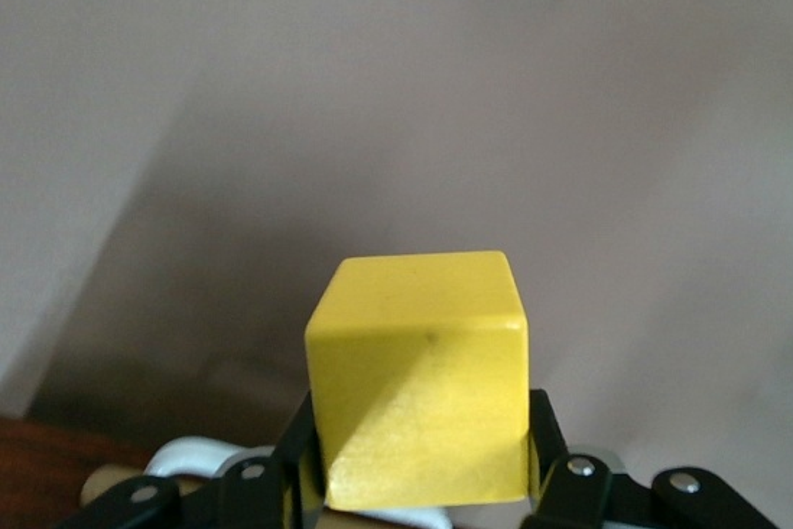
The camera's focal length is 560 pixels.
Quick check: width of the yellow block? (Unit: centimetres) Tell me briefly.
4.9 cm or so.

